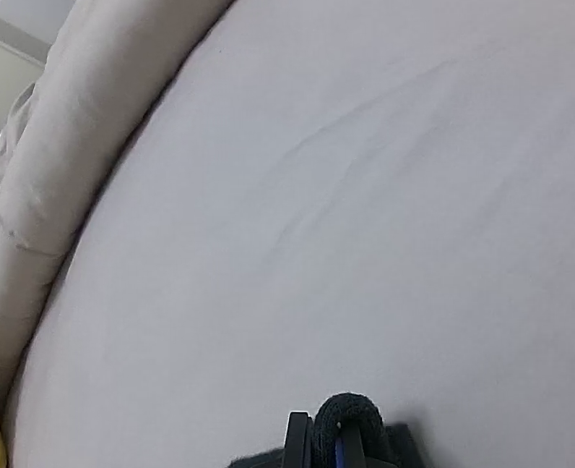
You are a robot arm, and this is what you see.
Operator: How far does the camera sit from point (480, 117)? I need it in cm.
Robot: 15.9 centimeters
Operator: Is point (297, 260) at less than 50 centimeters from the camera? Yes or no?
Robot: yes
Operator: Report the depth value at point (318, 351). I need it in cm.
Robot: 17.3 centimeters
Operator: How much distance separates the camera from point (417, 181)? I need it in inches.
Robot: 6.7 inches
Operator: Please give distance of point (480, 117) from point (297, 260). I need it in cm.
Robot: 10.3 centimeters
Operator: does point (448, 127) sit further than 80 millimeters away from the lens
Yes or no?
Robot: yes
